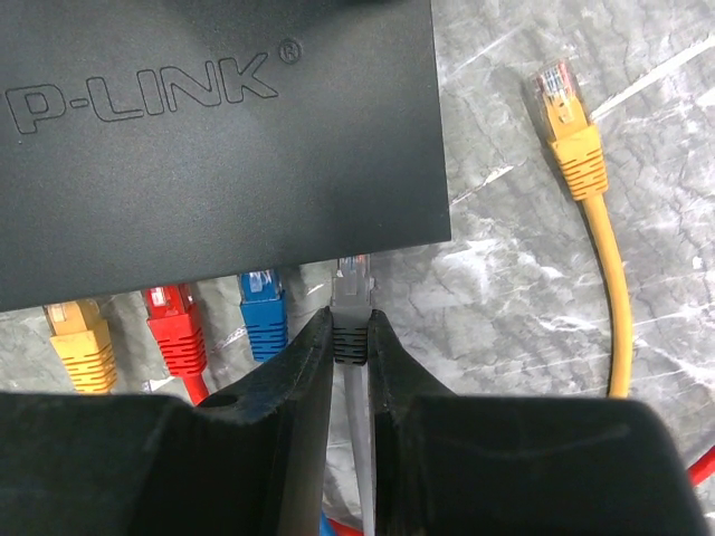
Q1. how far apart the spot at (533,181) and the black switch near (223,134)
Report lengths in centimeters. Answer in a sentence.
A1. A string stretched from the spot at (533,181) to the black switch near (223,134) would measure 9.8 centimeters.

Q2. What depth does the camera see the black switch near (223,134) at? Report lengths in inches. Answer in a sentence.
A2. The range from the camera to the black switch near (223,134) is 4.3 inches.

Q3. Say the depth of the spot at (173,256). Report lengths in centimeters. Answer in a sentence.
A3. From the viewpoint of this photo, the spot at (173,256) is 11.8 centimeters away.

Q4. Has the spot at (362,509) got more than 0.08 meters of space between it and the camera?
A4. Yes

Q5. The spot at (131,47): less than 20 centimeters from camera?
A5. Yes

